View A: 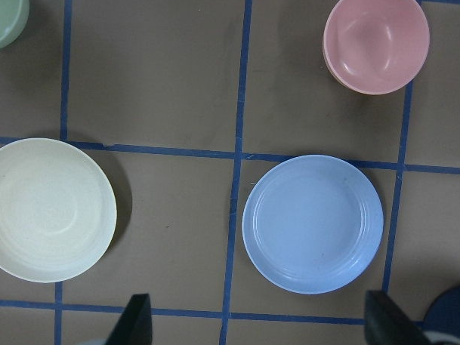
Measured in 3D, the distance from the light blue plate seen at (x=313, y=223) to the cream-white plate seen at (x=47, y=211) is 38.0 cm.
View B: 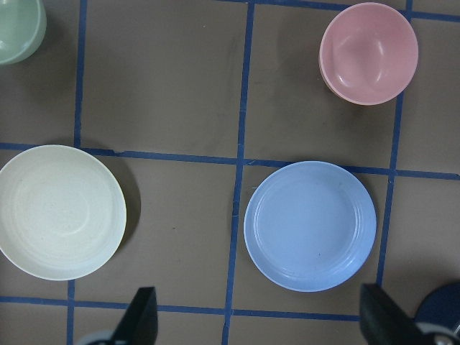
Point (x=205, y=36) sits 49.5 cm from the camera.
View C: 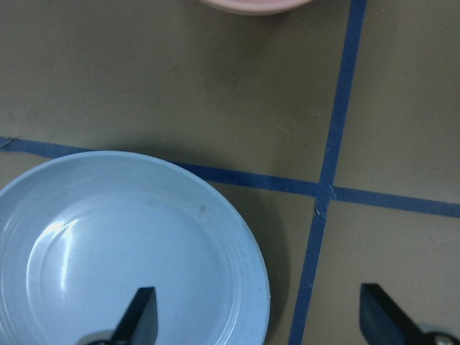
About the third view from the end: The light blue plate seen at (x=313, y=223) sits 51.5 cm from the camera.
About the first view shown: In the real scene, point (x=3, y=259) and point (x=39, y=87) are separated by 24.5 cm, point to point.
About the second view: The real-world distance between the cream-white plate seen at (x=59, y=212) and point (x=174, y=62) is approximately 28.4 cm.
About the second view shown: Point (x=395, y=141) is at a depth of 51.8 cm.
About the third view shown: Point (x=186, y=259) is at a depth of 23.3 cm.
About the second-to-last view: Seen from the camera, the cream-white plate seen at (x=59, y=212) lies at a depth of 50.3 cm.
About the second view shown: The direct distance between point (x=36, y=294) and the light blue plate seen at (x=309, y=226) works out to 44.1 cm.
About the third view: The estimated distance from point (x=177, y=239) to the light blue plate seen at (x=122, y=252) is 3.8 cm.
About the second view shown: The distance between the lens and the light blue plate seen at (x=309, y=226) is 52.3 cm.
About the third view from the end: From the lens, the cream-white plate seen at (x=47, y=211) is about 49.5 cm away.
